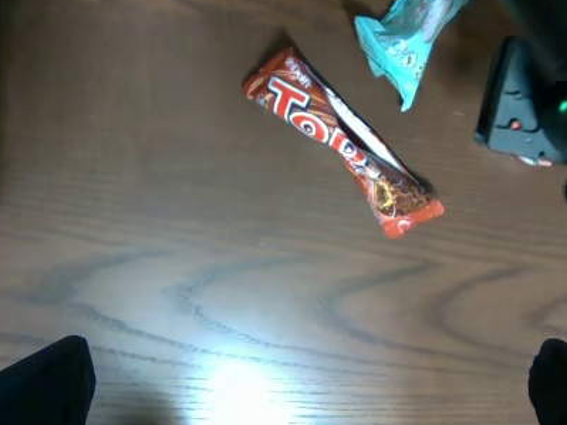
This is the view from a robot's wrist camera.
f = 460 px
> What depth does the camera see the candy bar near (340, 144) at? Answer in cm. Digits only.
32.7
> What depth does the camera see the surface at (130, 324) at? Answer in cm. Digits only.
35.9
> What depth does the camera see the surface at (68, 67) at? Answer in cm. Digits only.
34.4
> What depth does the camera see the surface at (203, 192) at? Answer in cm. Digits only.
35.9
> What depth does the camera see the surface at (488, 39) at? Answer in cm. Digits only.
37.7
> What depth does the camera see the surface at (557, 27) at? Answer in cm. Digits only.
15.4
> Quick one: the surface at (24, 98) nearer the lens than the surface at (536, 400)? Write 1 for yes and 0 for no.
0
